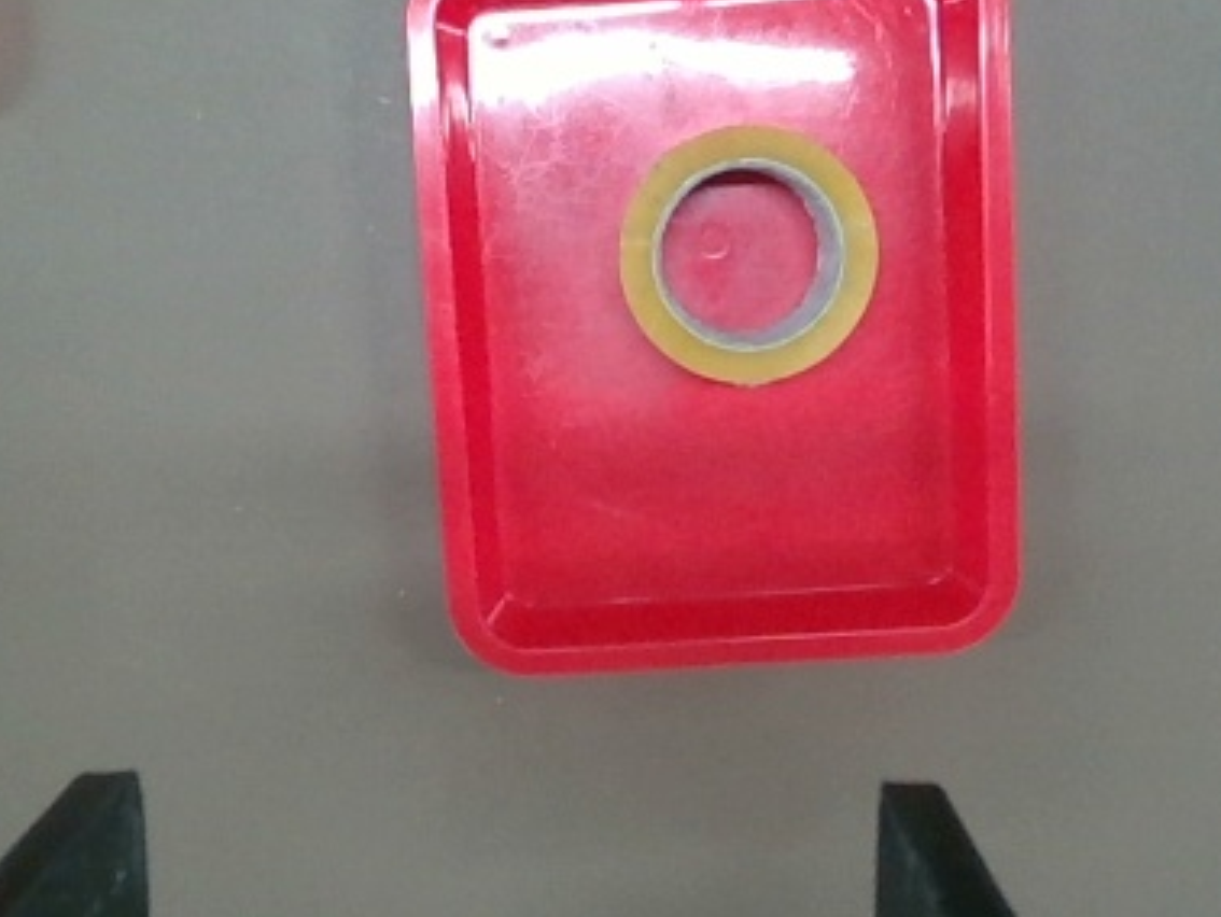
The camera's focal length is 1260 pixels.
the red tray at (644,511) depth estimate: 60.3 cm
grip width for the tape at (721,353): 11.2 cm
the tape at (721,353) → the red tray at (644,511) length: 10.0 cm
